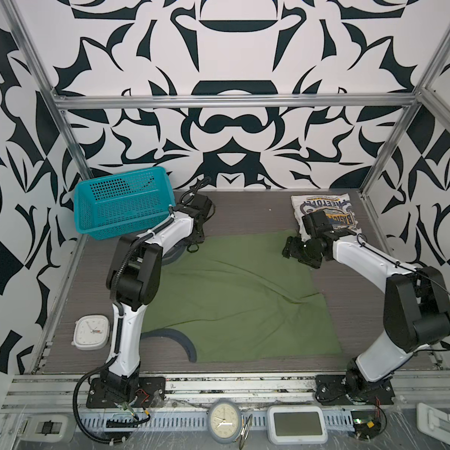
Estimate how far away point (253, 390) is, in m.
0.764
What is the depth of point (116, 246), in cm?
58.1
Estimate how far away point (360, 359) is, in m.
0.650
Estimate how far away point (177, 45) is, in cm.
83.8
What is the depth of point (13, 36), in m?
0.791
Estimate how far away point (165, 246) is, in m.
0.643
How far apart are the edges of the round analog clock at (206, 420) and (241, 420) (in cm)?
8.4
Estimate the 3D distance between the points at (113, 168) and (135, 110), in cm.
29.1
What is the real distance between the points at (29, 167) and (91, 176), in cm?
32.7
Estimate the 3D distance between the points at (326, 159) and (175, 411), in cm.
102.3
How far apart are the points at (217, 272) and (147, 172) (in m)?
0.518
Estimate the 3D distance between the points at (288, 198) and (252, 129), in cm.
32.5
